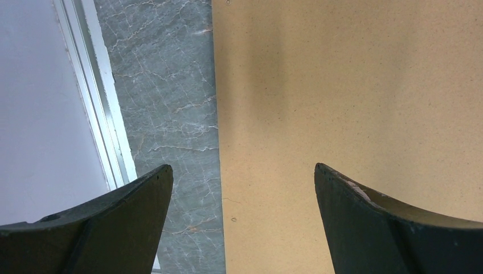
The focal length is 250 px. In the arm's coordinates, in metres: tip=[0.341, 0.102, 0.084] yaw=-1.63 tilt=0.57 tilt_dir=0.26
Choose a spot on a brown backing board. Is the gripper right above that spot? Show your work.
Brown backing board: pixel (349, 76)
Going straight down, the gripper lands at: (258, 131)
Gap right in the image ≈ 0.069 m
Gap up in the image ≈ 0.048 m
Image right, in the arm's axes = (cos(yaw), sin(yaw)) = (cos(-1.63), sin(-1.63)) = (-0.059, -0.998)
Image up, in the arm's axes = (-sin(yaw), cos(yaw)) = (0.998, -0.059)
Move = gap right × image right + gap up × image up = 0.069 × (-0.059, -0.998) + 0.048 × (0.998, -0.059) = (0.044, -0.072) m
Target = tip + move = (0.341, 0.102) + (0.044, -0.072) = (0.385, 0.030) m
Distance to move = √(0.044² + (-0.072)²) = 0.084 m
Lined up (within 0.02 m)? 0.084 ≥ 0.02, so no
